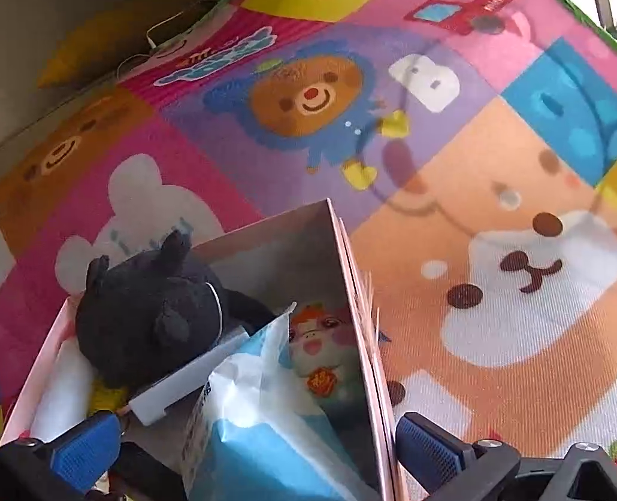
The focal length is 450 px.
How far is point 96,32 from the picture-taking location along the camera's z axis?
787 mm

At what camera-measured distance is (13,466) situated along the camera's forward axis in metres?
0.064

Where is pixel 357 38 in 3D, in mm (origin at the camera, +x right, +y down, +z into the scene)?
(45, -179, 345)

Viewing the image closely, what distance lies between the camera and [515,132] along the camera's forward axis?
298 millimetres

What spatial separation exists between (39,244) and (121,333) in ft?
0.666

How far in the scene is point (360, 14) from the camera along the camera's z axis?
40.0cm

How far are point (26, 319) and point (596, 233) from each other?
1.534ft

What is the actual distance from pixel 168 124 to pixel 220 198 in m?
0.086

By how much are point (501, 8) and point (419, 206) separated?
20.0 cm

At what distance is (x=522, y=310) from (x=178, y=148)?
0.267 m

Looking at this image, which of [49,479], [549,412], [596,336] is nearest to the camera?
[49,479]

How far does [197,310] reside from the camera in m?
0.212

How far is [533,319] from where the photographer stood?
226 millimetres

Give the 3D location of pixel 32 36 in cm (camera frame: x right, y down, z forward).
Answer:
(-71.5, -61.6, 94.7)

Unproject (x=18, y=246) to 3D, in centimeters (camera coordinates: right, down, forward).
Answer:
(-27.0, -1.1, 35.7)

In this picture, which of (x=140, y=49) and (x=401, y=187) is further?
(x=140, y=49)

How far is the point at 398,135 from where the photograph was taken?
30.6 cm

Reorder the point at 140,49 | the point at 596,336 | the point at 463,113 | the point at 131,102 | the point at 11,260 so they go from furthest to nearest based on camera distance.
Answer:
the point at 140,49 → the point at 131,102 → the point at 11,260 → the point at 463,113 → the point at 596,336

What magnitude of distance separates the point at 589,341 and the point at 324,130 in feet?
0.718

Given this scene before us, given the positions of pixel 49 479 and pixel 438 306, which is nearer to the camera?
pixel 49 479

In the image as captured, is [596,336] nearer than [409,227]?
Yes

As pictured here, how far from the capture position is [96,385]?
22.4 cm

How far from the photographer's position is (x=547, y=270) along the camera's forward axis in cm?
25.2
